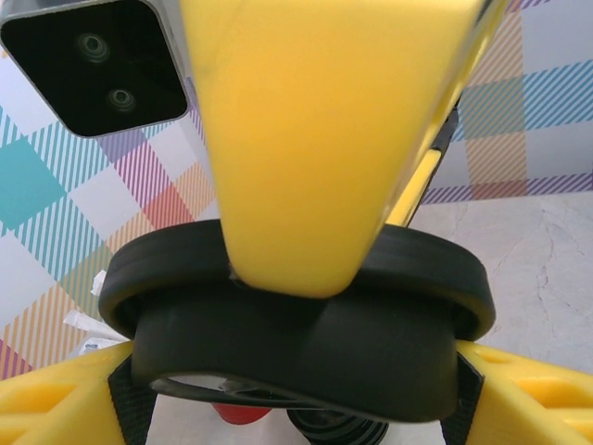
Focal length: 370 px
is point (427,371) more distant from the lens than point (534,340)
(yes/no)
no
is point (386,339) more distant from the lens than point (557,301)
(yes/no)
no
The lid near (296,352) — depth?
about 6.4 centimeters
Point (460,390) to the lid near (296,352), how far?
about 4.1 centimeters
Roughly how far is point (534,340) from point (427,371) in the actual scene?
about 38.4 centimeters
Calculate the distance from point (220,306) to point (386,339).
about 3.1 centimeters
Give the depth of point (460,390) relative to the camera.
about 7.8 centimeters
